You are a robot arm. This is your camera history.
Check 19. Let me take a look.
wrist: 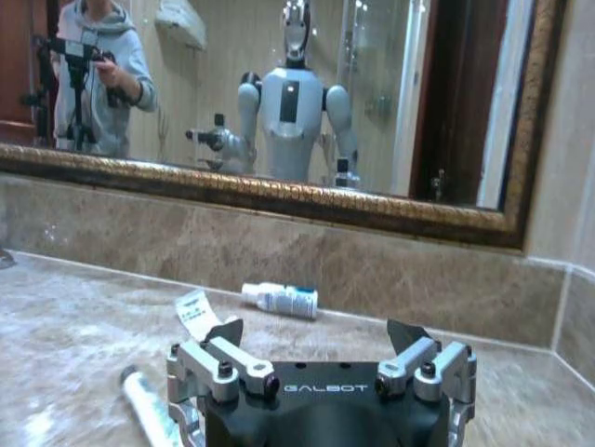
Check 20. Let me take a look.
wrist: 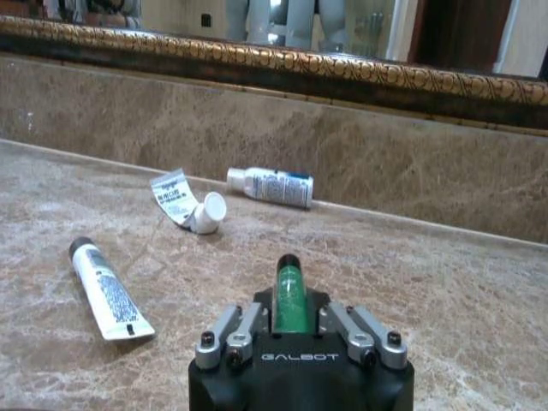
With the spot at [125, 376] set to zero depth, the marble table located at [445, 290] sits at 12.4cm.
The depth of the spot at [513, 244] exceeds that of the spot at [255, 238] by 7.8cm.
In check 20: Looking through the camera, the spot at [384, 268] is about 32.4cm away.
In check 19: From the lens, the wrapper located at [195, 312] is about 50.4cm away.
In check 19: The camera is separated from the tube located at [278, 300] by 54.4cm.
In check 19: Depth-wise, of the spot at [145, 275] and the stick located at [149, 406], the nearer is the stick located at [149, 406].
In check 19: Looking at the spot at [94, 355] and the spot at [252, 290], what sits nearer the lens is the spot at [94, 355].
